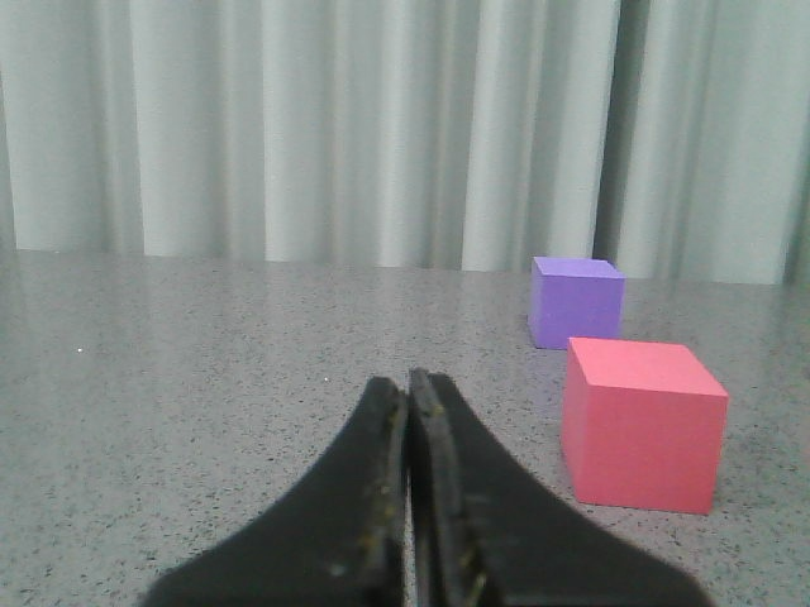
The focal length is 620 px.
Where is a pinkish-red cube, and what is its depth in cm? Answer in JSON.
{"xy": [642, 404], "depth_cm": 27.7}
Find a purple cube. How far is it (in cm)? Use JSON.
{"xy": [577, 294], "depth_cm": 47.1}
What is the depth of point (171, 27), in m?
0.672
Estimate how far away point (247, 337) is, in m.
0.490
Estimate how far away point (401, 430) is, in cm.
10.6
